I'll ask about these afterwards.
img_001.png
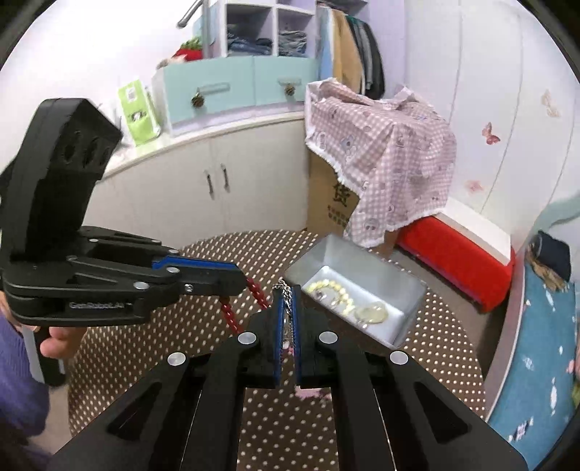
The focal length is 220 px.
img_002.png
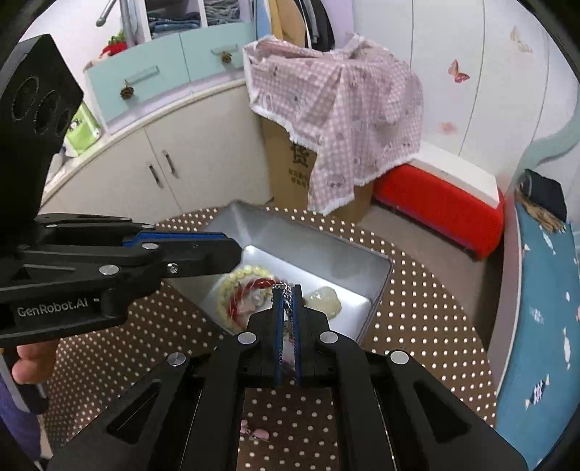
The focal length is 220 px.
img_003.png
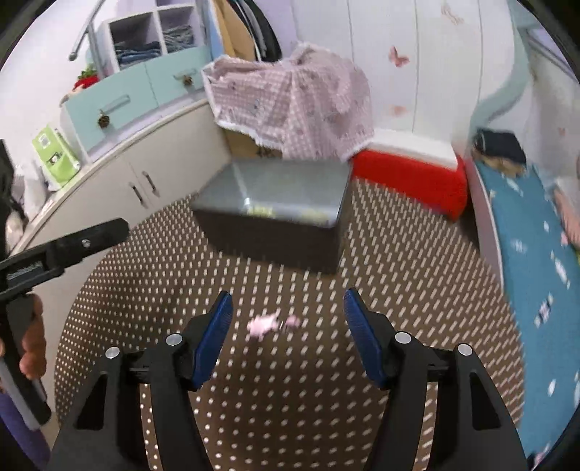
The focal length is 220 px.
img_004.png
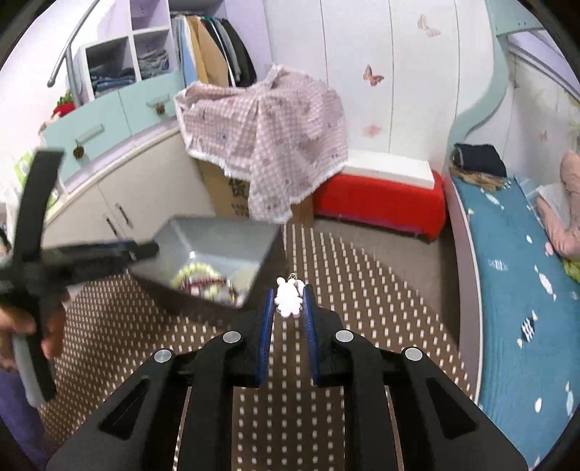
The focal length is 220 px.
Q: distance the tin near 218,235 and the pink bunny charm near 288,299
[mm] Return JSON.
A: {"value_mm": 154}
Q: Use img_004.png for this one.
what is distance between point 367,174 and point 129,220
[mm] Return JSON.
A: {"value_mm": 1185}
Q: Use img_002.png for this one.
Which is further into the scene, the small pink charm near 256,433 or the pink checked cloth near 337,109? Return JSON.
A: {"value": "pink checked cloth"}
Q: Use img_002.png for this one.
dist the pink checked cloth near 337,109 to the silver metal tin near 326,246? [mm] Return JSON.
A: {"value_mm": 595}
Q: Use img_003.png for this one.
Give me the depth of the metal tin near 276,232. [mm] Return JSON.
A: {"value_mm": 185}
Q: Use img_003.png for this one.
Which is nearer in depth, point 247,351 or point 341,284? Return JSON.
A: {"value": "point 247,351"}
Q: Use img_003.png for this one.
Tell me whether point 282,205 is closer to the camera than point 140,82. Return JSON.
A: {"value": true}
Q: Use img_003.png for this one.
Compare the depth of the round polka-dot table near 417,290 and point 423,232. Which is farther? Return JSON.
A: {"value": "point 423,232"}
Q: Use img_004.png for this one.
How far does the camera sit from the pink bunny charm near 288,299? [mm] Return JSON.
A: {"value_mm": 127}
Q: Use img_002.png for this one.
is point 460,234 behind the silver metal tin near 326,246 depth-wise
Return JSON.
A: {"value": true}
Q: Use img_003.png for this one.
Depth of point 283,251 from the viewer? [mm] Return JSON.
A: {"value_mm": 202}
